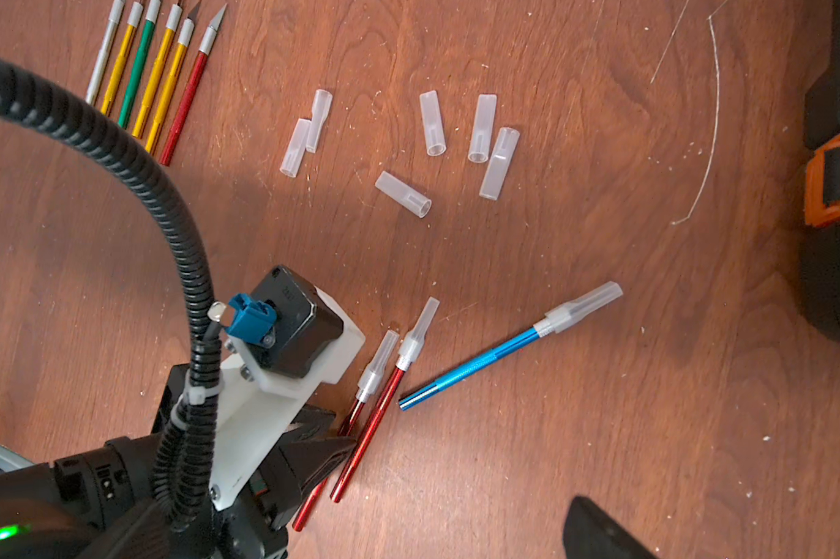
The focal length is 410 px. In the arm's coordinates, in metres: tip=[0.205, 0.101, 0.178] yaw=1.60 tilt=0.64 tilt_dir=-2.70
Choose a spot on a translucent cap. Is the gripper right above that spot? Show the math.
Translucent cap: at (375, 371)
Spot straight below the gripper: (448, 408)
Offset right in the picture ≈ -0.046 m
Offset up in the picture ≈ 0.021 m
Picture right, in the arm's axes = (cos(yaw), sin(yaw)) = (cos(1.60), sin(1.60)) = (-0.029, 1.000)
Picture up, in the arm's axes = (-sin(yaw), cos(yaw)) = (-1.000, -0.029)
Move = offset right · picture right + offset up · picture up = -0.046 · (-0.029, 1.000) + 0.021 · (-1.000, -0.029) = (-0.020, -0.047) m
Target = tip + move = (0.205, 0.101) + (-0.020, -0.047) = (0.185, 0.054) m
Distance to move = √((-0.020)² + (-0.047)²) = 0.051 m
Lined up (within 0.02 m)? 0.051 ≥ 0.02, so no
